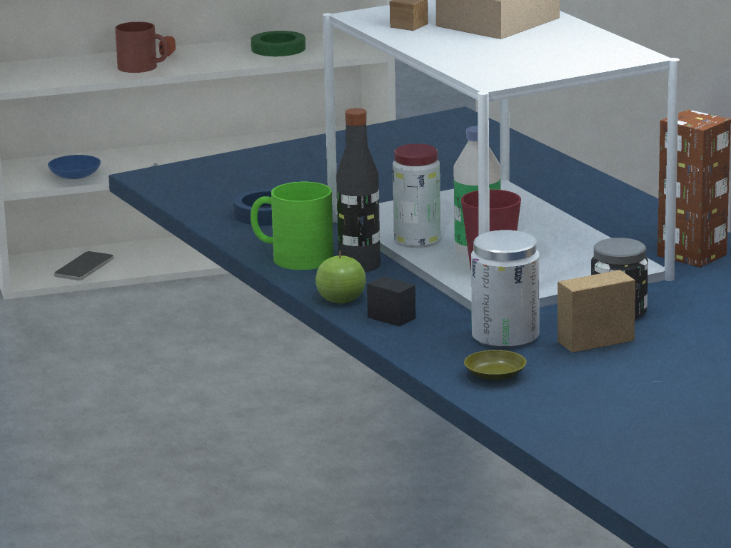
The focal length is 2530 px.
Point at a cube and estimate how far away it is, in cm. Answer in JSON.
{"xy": [408, 14], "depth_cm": 359.1}
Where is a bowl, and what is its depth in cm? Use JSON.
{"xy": [495, 364], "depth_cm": 326.7}
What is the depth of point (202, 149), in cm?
540.0
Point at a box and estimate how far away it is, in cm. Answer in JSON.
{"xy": [697, 188], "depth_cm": 354.8}
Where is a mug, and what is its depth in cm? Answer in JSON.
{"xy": [298, 224], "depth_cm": 359.0}
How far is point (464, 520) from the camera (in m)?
4.238
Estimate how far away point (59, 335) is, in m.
5.046
